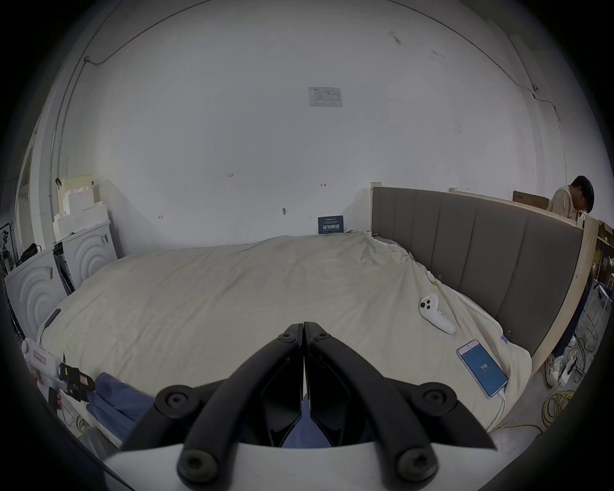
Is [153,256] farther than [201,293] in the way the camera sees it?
Yes

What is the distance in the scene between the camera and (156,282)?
636mm

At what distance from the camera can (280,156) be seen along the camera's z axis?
3.540 feet

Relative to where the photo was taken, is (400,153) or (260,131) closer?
(260,131)

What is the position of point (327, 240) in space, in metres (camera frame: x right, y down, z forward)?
(0.118, -0.030, 1.040)

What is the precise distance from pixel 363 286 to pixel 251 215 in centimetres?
90.1

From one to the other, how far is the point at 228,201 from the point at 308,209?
1.809ft

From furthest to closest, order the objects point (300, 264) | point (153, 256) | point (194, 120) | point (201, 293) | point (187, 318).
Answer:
point (153, 256)
point (194, 120)
point (300, 264)
point (201, 293)
point (187, 318)

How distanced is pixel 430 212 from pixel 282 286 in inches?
23.56

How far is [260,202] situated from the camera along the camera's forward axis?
45.72 inches

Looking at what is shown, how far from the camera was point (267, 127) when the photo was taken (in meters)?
1.00

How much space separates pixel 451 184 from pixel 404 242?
3.567 ft

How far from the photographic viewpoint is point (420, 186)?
3.962ft

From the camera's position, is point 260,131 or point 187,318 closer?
point 187,318

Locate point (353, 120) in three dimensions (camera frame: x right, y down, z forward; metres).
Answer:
(0.320, -0.859, 1.028)

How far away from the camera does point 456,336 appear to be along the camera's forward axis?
30.4 cm

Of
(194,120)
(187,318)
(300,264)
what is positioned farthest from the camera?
(194,120)

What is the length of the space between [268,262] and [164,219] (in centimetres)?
101.6

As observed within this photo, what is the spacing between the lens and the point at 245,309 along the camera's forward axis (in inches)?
19.62

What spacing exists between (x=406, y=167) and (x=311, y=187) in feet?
2.45

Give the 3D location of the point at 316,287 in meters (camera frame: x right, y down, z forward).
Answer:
(0.031, 0.138, 0.589)

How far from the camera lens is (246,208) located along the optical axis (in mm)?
1163

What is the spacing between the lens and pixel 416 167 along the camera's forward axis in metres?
1.16
